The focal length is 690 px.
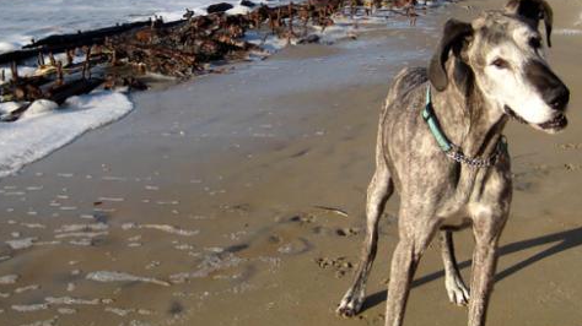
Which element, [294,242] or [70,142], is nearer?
[294,242]

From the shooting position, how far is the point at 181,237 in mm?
5075

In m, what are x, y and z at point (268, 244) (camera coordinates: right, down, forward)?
(-0.17, 0.60, 5.00)

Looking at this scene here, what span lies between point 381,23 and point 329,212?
768 centimetres

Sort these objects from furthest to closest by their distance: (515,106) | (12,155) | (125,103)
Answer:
(125,103) > (12,155) > (515,106)

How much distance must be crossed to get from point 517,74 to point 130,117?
5.53 m

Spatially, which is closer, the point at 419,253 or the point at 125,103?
the point at 419,253

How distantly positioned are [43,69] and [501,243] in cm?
650

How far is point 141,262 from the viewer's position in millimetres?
4681

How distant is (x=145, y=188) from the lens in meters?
5.87

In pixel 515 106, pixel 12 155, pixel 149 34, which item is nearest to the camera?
pixel 515 106

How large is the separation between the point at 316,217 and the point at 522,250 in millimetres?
1554

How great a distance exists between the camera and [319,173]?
625cm

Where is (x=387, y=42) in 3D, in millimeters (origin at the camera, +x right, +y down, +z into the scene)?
(1548, -1944, 11116)

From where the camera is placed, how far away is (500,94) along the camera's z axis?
3.11 meters

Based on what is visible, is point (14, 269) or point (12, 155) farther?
point (12, 155)

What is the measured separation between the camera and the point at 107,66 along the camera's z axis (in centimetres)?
987

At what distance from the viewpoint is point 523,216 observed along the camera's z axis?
5475 mm

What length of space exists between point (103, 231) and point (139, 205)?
519 millimetres

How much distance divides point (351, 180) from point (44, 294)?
9.43 feet

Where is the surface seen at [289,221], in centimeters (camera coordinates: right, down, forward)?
(-2, 46, 534)

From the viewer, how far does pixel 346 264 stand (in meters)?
4.82

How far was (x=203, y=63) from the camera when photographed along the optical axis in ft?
32.7
